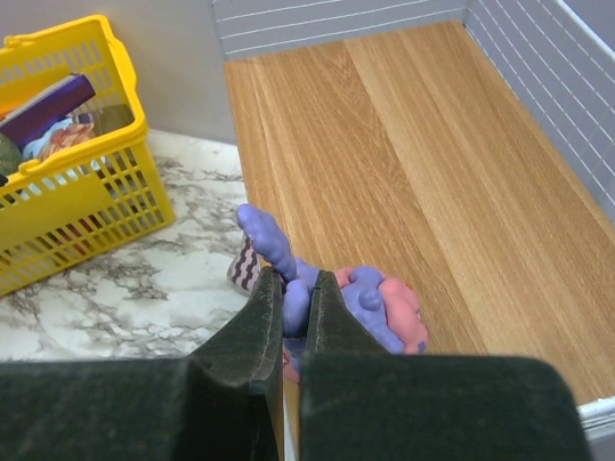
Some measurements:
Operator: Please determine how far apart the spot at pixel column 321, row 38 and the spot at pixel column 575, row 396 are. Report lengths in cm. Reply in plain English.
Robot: 28.7 cm
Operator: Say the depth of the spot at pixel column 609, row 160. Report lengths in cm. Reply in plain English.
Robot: Around 23.0 cm.
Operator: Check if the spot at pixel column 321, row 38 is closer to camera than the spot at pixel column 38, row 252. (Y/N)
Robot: Y.
